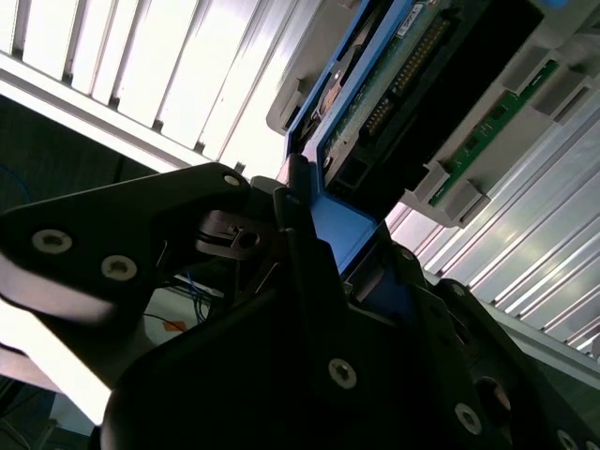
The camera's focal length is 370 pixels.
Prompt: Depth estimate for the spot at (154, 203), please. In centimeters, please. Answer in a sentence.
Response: From where the picture was taken, the spot at (154, 203) is about 8.8 centimeters away.

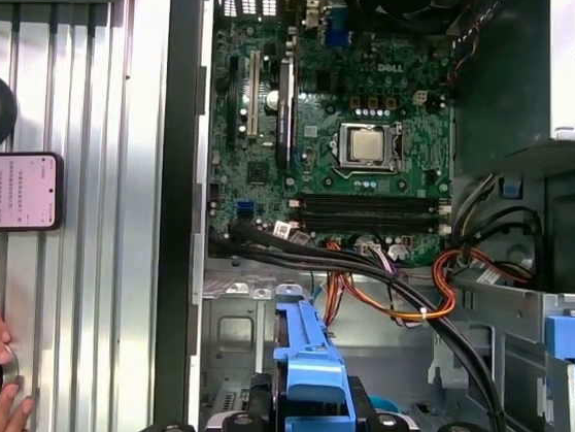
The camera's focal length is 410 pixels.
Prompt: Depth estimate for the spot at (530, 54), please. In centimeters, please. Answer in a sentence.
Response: From where the picture was taken, the spot at (530, 54) is about 30.9 centimeters away.

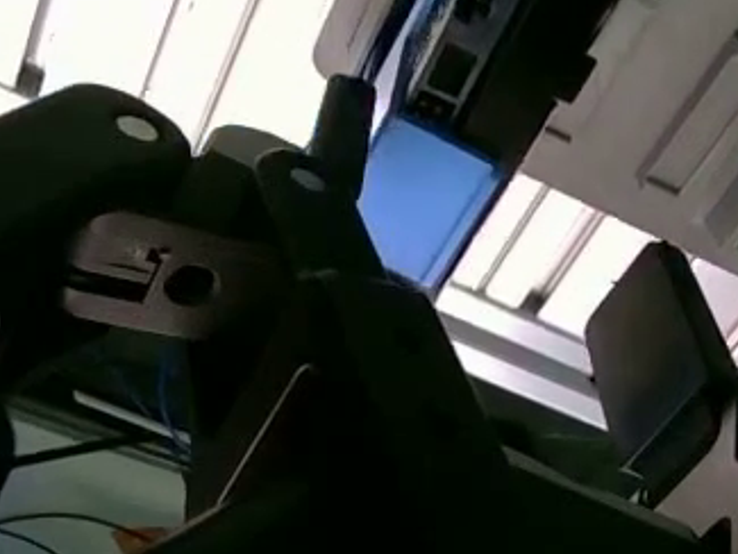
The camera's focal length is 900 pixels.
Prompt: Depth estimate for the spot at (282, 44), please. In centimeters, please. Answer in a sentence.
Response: From where the picture was taken, the spot at (282, 44) is about 29.9 centimeters away.

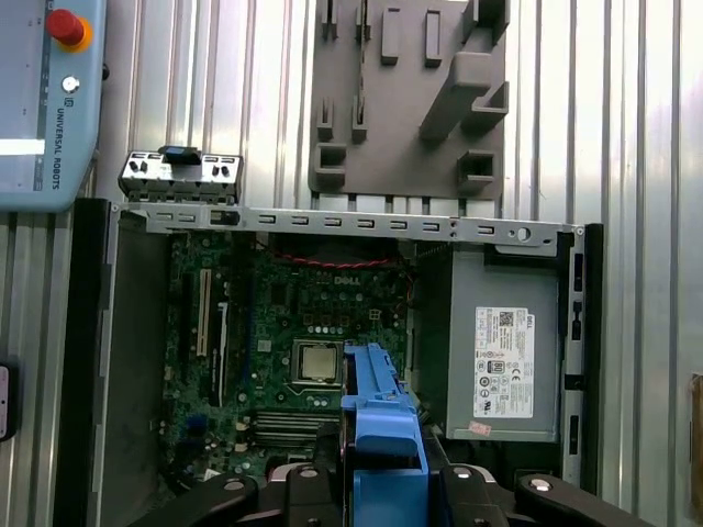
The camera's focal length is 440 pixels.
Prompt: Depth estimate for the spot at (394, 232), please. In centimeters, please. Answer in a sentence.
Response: From where the picture was taken, the spot at (394, 232) is about 29.1 centimeters away.

